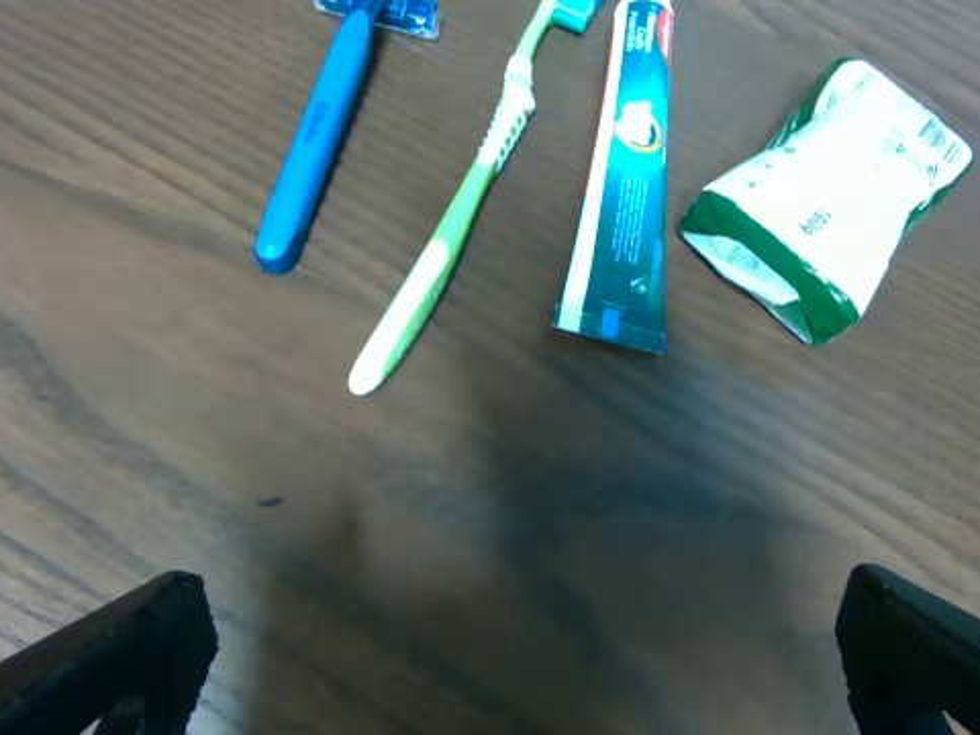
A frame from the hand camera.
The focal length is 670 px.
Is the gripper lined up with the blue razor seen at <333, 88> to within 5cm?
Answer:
no
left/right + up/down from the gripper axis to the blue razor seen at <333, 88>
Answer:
left by 5.3cm, up by 6.0cm
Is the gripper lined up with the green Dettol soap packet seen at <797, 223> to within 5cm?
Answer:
no
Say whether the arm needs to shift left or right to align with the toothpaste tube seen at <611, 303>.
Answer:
right
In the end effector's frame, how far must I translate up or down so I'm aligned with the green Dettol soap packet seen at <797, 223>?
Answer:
up by 2.8cm
